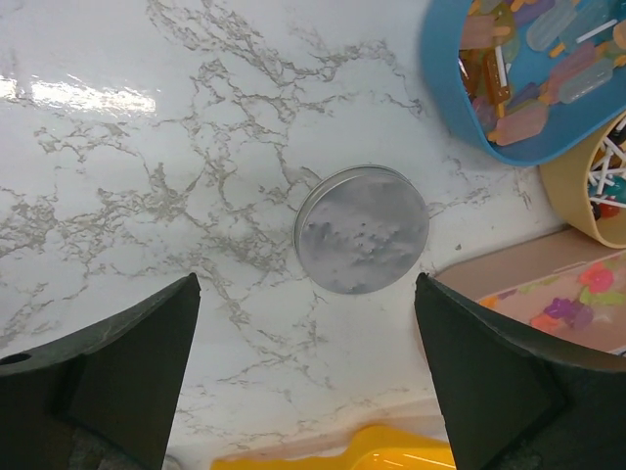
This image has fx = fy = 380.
The blue tray at pixel <572, 121>: left or right of the hand? Looks like right.
The round metal lid at pixel <362, 222> right of the gripper? Yep
In order to align with the yellow scoop at pixel <379, 447>, should the arm translate left or right? My answer: right.
Would a 5.8 centimeters advance of the TCP along its approach vector fall short of the blue tray at pixel <572, 121>? Yep
Distance of the yellow scoop at pixel <379, 447> from the lens (centimeters)? That's 30.8 centimeters.
